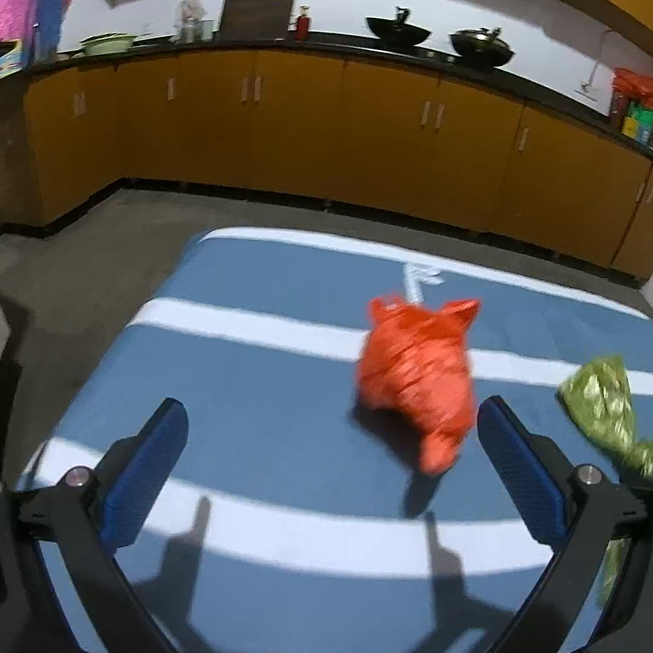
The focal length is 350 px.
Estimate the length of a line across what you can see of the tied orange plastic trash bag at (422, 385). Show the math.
True size ≈ 5.8 cm
Endpoints: (356, 383), (473, 387)
Size in the image = sqrt((473 - 356)^2 + (387 - 383)^2) = 117 px
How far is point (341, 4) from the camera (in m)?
1.35
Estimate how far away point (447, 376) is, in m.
0.16
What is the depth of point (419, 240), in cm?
149.2
